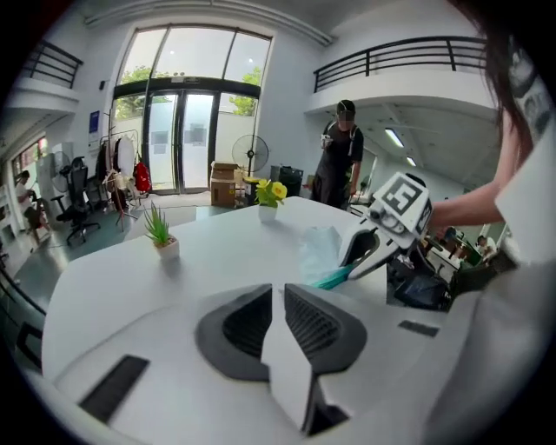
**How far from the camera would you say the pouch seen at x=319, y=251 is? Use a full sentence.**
In camera coordinates, the pouch seen at x=319, y=251 has a depth of 36.5 centimetres.

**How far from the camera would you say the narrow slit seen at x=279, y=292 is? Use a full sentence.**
In camera coordinates, the narrow slit seen at x=279, y=292 has a depth of 23.3 centimetres.

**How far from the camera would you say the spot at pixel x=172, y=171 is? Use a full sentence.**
In camera coordinates, the spot at pixel x=172, y=171 has a depth of 242.0 centimetres.

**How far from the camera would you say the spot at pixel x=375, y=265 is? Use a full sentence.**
In camera coordinates, the spot at pixel x=375, y=265 has a depth of 17.7 centimetres.

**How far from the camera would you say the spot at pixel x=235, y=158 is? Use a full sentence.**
In camera coordinates, the spot at pixel x=235, y=158 has a depth of 267.5 centimetres.

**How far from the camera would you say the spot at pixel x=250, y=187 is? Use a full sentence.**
In camera coordinates, the spot at pixel x=250, y=187 has a depth of 255.6 centimetres.

